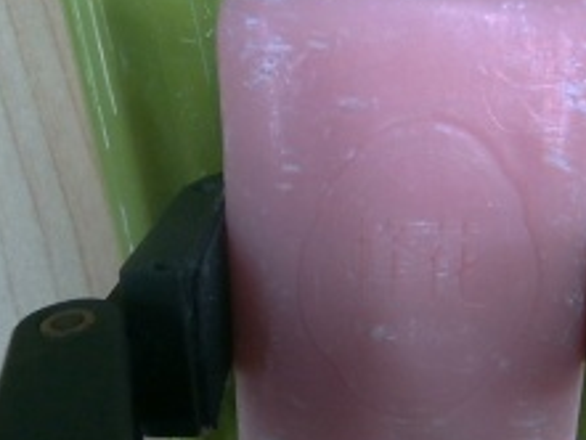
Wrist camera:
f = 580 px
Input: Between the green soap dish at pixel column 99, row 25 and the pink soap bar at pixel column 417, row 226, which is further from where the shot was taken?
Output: green soap dish
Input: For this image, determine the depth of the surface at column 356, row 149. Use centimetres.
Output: 6.4
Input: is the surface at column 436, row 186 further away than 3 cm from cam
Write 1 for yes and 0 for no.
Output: 1
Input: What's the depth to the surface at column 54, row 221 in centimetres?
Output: 13.1
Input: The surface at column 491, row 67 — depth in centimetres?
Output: 5.9
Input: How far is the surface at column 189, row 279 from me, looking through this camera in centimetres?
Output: 6.5
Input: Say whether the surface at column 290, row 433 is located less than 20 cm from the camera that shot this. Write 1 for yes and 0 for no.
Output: 1
